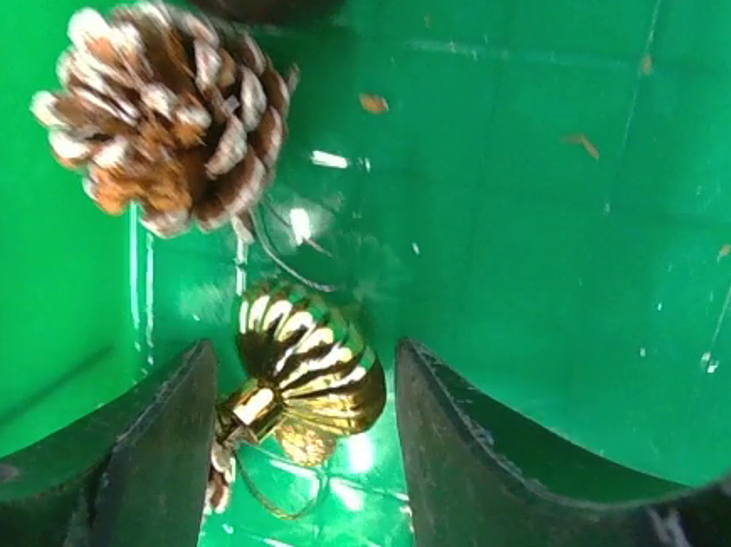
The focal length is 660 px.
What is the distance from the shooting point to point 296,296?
0.486 ft

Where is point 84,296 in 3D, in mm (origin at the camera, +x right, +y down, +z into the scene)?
(-66, 5, 150)

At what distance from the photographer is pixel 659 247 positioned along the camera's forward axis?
13.3 centimetres

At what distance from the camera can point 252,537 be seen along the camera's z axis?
0.185 meters

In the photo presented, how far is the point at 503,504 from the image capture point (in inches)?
2.61

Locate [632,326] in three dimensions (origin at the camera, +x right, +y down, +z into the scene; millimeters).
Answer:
(54, 11, 139)

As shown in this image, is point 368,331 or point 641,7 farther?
point 368,331

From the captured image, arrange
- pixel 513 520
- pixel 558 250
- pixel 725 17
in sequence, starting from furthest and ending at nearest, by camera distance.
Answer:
pixel 558 250, pixel 725 17, pixel 513 520

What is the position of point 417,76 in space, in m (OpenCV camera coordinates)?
(0.010, -0.040, 0.133)

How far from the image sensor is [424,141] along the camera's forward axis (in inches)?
5.39

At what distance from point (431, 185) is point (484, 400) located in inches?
2.03

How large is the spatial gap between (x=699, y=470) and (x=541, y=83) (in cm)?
8.8

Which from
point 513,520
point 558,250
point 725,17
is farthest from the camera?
point 558,250

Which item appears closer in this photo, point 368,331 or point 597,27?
point 597,27

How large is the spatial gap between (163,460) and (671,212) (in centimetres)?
10.2

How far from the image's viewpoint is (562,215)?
0.135 meters

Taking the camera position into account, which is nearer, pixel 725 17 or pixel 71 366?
pixel 725 17

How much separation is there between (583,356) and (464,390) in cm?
4.5

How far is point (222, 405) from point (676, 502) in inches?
4.75

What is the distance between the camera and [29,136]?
4.87 inches

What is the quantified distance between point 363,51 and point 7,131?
0.233ft

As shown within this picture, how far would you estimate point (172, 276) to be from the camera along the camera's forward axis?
0.163 metres

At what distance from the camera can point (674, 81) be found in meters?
0.122
